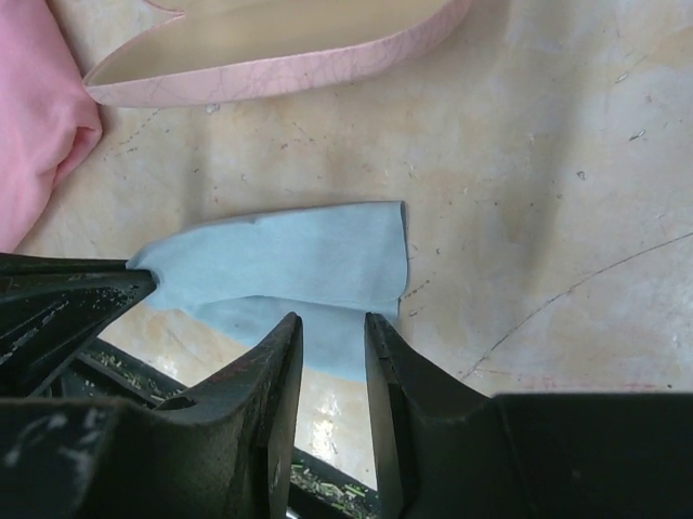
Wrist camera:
Query: Distance of the spot at pixel (175, 363) relative to the spot at pixel (244, 186), in cm?
Result: About 12.6 centimeters.
Query: Distance of the spot at pixel (412, 282) relative to the spot at pixel (207, 293), in cm?
Result: About 10.0 centimeters.
Query: Distance of the spot at pixel (373, 364) relative to the spot at pixel (565, 188), in cm?
Result: About 8.6 centimeters.
Query: Give me the range from the camera to the spot at pixel (175, 363). (Unit: cm)
Result: About 25.9 centimeters.
